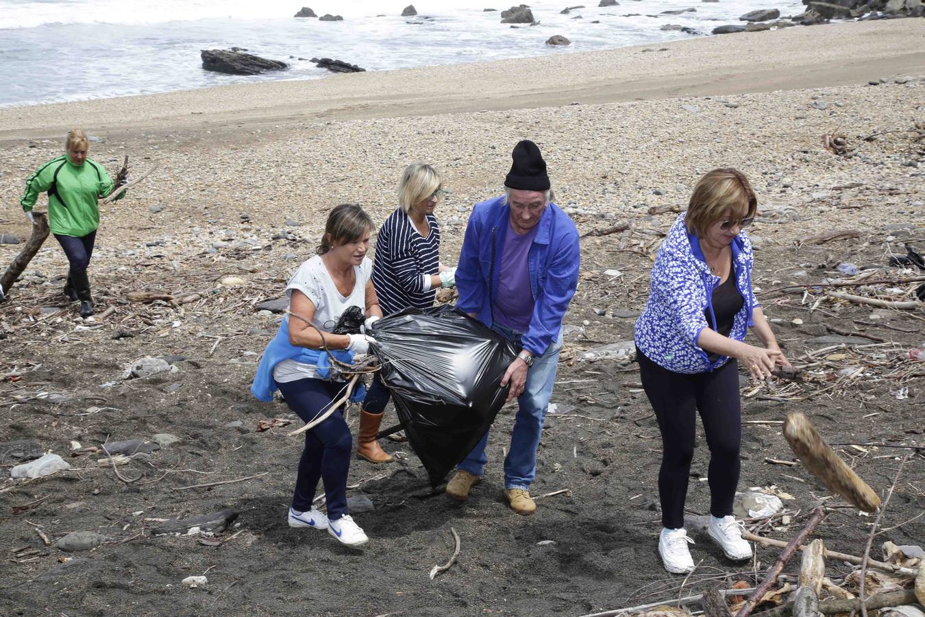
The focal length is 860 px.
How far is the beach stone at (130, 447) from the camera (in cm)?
528.9
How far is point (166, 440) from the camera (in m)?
5.40
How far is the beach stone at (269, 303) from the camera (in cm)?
775.0
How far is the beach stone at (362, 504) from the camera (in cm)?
463.3
